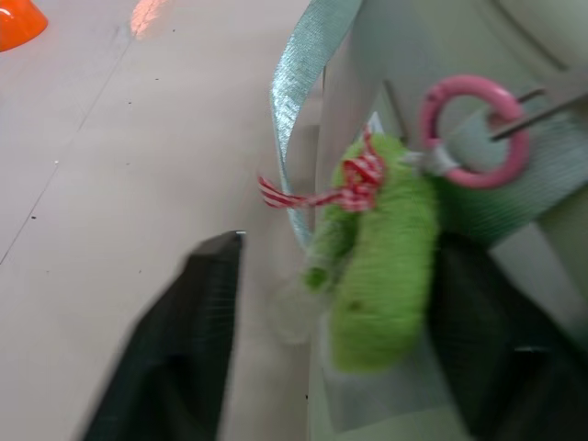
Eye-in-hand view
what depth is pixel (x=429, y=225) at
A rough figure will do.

7 cm

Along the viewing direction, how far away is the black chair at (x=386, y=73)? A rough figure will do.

no black chair in this image

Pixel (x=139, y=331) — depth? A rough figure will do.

7 cm

